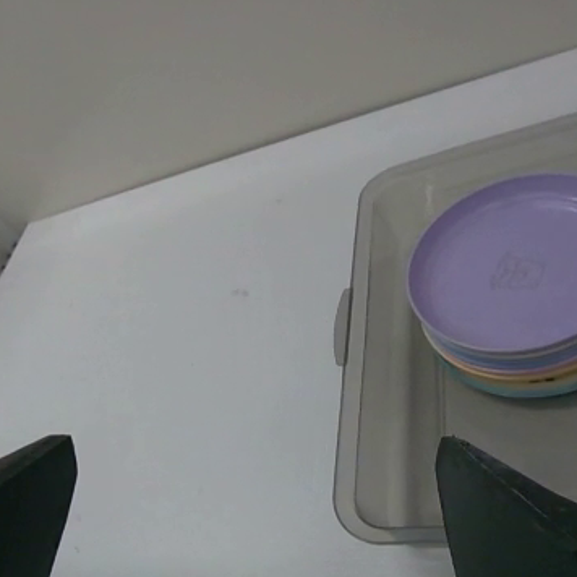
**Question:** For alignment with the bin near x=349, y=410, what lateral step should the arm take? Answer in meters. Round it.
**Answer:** 0.07 m to the right

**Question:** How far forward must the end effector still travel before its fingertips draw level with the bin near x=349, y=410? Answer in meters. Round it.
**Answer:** 0.24 m

